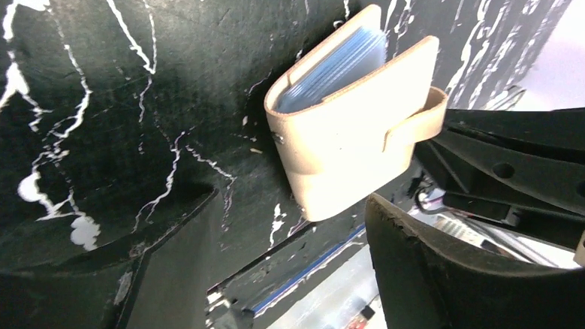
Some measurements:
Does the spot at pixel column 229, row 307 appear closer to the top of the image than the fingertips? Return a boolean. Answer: False.
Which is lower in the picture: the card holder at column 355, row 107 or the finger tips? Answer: The finger tips.
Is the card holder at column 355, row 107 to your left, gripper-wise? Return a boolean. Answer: False
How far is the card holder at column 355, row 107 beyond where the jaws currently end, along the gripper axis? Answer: 18 millimeters.
